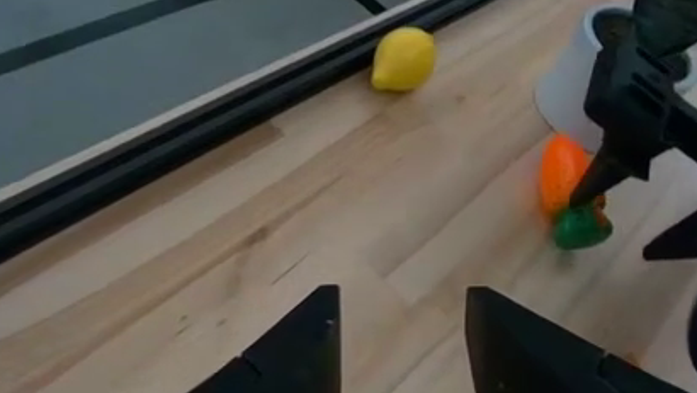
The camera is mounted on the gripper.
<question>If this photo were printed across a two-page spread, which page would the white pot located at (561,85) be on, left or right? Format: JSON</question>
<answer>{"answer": "right"}</answer>
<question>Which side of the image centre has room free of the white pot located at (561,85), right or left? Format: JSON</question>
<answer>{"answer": "left"}</answer>
